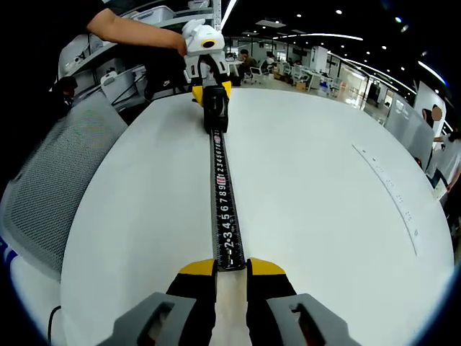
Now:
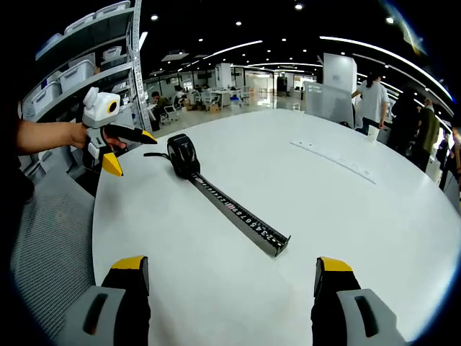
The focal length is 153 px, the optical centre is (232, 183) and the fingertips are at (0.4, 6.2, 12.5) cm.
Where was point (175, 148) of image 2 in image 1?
[206, 97]
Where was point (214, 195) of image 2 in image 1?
[216, 161]
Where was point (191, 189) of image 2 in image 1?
[205, 145]
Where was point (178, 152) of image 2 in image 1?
[206, 102]
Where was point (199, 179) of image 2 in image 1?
[218, 137]
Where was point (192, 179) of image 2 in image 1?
[211, 136]
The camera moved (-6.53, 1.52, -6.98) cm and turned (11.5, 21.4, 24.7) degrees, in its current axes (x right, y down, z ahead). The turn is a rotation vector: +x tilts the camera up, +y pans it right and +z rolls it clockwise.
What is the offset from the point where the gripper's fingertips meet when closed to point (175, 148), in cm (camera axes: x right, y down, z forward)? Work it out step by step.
Same point in image 1: (206, 97)
Lens distortion: large, but it mostly cancels out here
With the camera's turn undone = (206, 97) rotated by (-11.5, -21.4, -24.7) degrees = (114, 154)
Disparity in x = 114 − 175 = -61 px
Pixels from centre = 114 − 232 = -118 px
Depth = (focal length × move right − pixels from centre × move ahead) ÷ disparity = (153 × (-6.53) − (-118) × (-6.98)) ÷ (-61) = (-999.09 − 823.64) ÷ (-61) = -1822.73 ÷ (-61) = 29.9 cm
Right of the camera ≈ -11.9 cm
Down from the camera ≈ -7.3 cm
Offset = (right, down, depth) − fingertips = (-11.9, -7.3, 29.9) − (0.4, 6.2, 12.5) = (-12.3, -13.5, 17.4) cm
Is that point where the fingertips would close? no
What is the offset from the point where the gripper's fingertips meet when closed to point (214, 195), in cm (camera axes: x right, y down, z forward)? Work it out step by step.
Same point in image 1: (216, 161)
Lens distortion: small
With the camera's turn undone = (216, 161) rotated by (-11.5, -21.4, -24.7) degrees = (153, 214)
Disparity in x = 153 − 214 = -61 px
Pixels from centre = 153 − 232 = -79 px
Depth = (focal length × move right − pixels from centre × move ahead) ÷ disparity = (153 × (-6.53) − (-79) × (-6.98)) ÷ (-61) = (-999.09 − 551.42) ÷ (-61) = -1550.51 ÷ (-61) = 25.4 cm
Right of the camera = (x − centre x) × depth ÷ focal length = (214 − 232) × 25.4 ÷ 153 = -3.0 cm
Down from the camera = (y − centre y) × depth ÷ focal length = (195 − 183) × 25.4 ÷ 153 = 2.0 cm
Offset = (right, down, depth) − fingertips = (-3.0, 2.0, 25.4) − (0.4, 6.2, 12.5) = (-3.4, -4.2, 12.9) cm
Is that point where the fingertips would close? no
